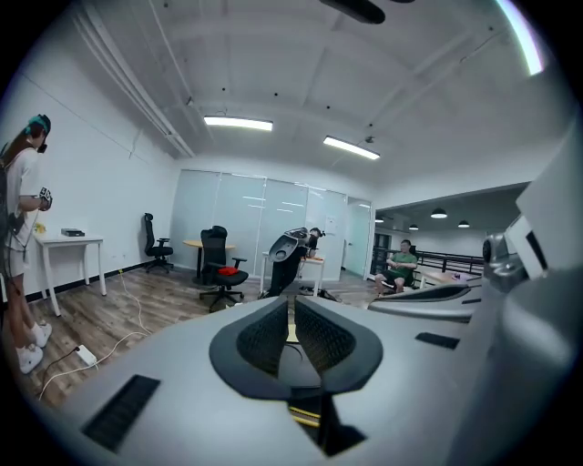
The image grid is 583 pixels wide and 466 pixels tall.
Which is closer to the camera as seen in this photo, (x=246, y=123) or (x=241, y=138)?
(x=246, y=123)

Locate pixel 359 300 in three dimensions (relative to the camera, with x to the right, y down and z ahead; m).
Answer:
(1.303, 1.329, 2.289)

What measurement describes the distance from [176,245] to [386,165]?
610.8 centimetres

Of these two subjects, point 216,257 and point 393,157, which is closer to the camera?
point 216,257

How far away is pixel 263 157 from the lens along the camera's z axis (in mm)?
3216

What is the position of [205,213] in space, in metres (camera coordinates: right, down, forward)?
(-1.982, -0.409, 2.898)

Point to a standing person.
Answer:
(20, 245)

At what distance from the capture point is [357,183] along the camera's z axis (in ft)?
12.318

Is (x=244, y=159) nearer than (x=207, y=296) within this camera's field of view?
No

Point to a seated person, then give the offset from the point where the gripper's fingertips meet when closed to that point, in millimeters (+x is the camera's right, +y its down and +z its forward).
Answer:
(399,267), offset (2002, 617, 2004)

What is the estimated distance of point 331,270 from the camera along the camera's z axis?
3494 mm

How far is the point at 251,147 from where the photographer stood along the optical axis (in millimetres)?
3158

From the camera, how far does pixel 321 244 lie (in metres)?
3.441

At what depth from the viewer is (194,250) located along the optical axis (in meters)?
2.823

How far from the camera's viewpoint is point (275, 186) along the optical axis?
127.61 inches

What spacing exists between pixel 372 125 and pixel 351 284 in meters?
3.936

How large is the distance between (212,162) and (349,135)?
11.251ft

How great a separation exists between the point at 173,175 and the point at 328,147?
13.528 feet

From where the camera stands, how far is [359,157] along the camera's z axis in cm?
357.8
